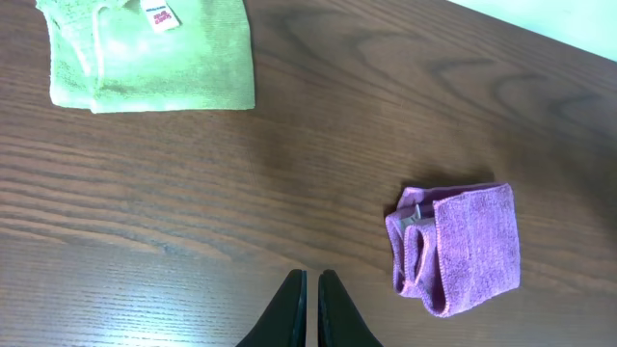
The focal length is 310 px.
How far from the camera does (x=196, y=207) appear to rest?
0.292 m

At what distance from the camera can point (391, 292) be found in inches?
13.11

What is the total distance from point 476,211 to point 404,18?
0.246 metres

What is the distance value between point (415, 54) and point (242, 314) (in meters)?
0.351

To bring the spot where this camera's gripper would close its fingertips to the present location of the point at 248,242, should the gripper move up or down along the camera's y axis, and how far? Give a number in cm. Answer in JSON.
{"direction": "down", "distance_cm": 3.2}

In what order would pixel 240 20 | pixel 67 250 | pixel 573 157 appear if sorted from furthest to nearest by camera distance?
pixel 573 157 > pixel 240 20 > pixel 67 250

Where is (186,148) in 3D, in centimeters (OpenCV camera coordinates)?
(-11.8, -2.4, 29.6)

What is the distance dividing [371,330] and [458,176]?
20.2cm

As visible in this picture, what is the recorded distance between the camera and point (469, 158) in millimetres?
383

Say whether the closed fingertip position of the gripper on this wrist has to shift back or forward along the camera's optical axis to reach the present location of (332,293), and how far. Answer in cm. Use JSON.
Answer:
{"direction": "back", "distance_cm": 2.0}

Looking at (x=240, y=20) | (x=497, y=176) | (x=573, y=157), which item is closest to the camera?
(x=240, y=20)

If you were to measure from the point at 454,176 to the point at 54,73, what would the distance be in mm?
411

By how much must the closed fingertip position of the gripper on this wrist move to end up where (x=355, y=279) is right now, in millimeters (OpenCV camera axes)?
(47, 75, 229)

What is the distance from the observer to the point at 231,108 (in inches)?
11.95

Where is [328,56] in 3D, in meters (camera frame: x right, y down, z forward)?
(0.019, -0.131, 0.350)

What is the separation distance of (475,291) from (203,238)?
11.07 inches

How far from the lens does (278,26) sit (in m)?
0.338

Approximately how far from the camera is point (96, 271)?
264 millimetres

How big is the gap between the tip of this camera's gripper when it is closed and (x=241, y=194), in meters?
0.220

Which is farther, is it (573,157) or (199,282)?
(573,157)

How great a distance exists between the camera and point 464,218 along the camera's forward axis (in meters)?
0.297

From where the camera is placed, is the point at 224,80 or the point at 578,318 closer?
the point at 224,80

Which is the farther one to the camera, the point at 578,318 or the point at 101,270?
the point at 578,318

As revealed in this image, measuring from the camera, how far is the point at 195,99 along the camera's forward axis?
28.2 cm

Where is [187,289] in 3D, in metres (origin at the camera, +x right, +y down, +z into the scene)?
(-0.111, 0.104, 0.281)

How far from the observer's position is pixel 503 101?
1.348ft

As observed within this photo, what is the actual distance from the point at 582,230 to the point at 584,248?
23 mm
